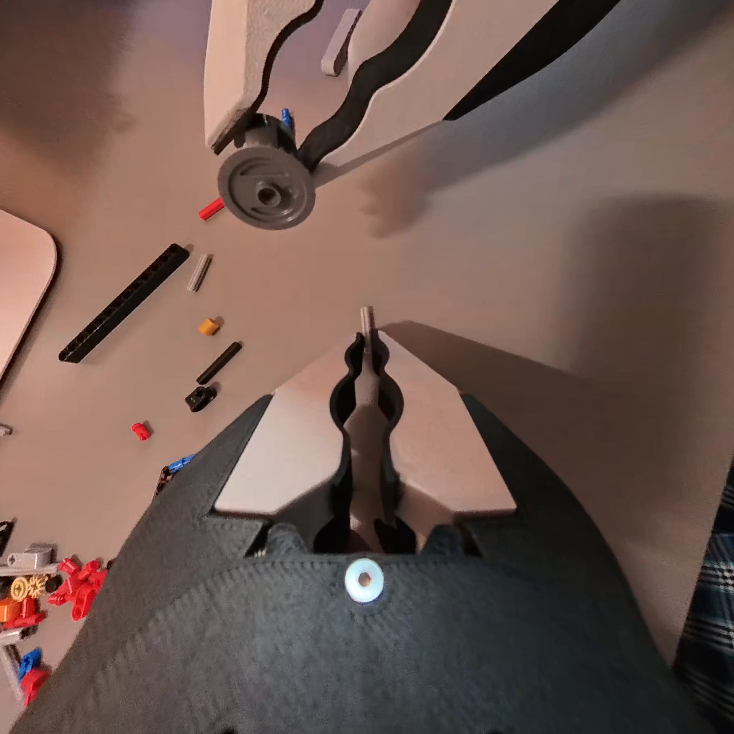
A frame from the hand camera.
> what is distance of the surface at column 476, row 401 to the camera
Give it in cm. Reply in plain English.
Roughly 9.2 centimetres.
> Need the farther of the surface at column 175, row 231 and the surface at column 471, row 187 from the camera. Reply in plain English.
the surface at column 175, row 231
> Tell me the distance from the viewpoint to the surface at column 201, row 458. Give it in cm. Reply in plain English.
That's 7.5 centimetres.
